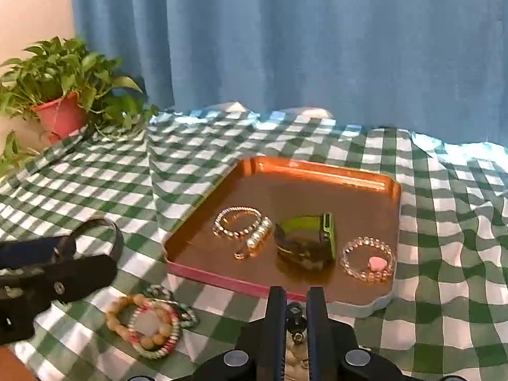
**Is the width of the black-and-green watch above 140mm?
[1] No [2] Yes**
[1]

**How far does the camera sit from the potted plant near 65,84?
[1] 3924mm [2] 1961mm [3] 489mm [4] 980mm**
[3]

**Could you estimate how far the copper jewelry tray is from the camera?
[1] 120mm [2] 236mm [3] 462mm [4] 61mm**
[3]

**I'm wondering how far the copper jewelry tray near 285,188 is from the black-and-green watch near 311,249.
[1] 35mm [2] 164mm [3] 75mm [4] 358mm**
[2]

